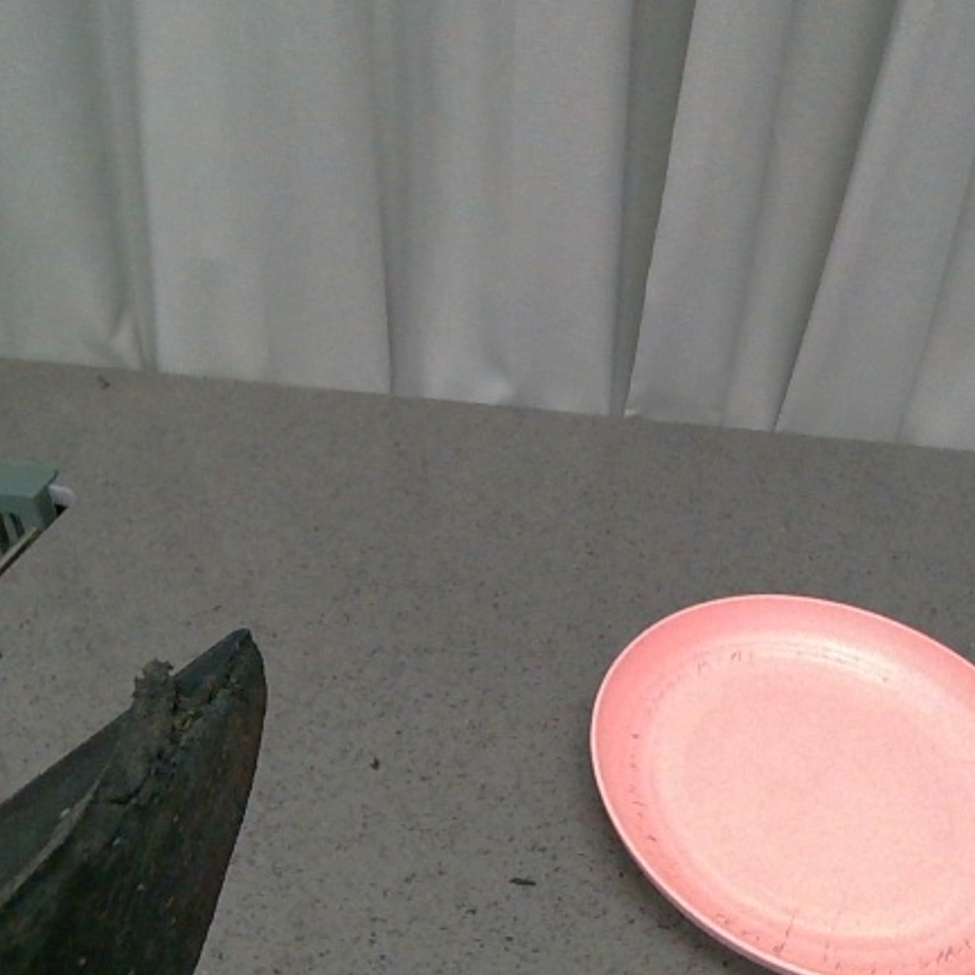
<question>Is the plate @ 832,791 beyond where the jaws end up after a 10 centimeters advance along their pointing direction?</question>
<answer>yes</answer>
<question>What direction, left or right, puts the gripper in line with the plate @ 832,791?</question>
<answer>right</answer>
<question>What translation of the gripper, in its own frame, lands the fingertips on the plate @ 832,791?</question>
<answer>right 12.7 centimeters / down 27.0 centimeters / forward 22.4 centimeters</answer>
